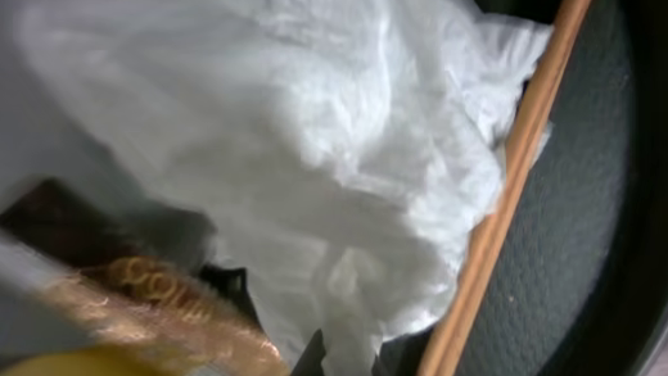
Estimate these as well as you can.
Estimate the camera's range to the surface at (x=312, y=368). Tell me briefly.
7.2 centimeters from the camera.

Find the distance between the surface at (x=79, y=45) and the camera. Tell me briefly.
That's 13.9 centimeters.

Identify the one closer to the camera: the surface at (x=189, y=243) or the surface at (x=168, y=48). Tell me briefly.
It looks like the surface at (x=168, y=48) is nearer.

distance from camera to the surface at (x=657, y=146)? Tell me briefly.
14.1 centimeters.

